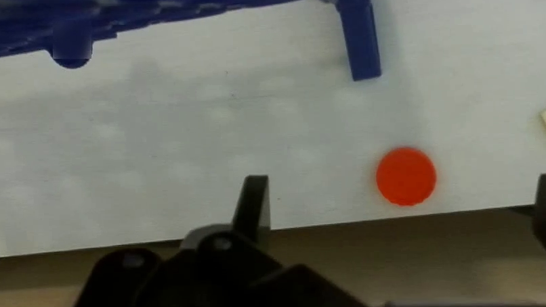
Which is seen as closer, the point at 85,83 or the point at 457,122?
the point at 457,122

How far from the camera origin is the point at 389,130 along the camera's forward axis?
264 mm

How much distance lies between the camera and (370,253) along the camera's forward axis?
0.368 m

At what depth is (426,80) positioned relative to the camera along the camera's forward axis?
0.827ft

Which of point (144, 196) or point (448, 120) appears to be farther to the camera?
point (144, 196)

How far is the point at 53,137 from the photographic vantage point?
0.311 meters

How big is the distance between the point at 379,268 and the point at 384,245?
29mm

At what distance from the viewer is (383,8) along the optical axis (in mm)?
247

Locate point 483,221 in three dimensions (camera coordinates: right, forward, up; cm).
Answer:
(16.5, 38.1, -5.3)

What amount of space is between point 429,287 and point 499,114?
131 mm

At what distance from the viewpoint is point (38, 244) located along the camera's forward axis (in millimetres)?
335

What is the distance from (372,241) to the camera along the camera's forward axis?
15.05 inches

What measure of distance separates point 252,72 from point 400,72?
0.262 feet

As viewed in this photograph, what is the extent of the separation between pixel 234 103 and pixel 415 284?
6.72 inches

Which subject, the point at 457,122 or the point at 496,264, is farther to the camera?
the point at 496,264

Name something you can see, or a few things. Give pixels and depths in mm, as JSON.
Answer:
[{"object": "disc", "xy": [407, 176], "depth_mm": 263}]

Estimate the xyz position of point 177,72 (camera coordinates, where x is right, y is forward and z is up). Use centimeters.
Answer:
(-5.3, 28.1, 4.6)

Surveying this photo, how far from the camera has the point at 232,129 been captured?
28.3 cm
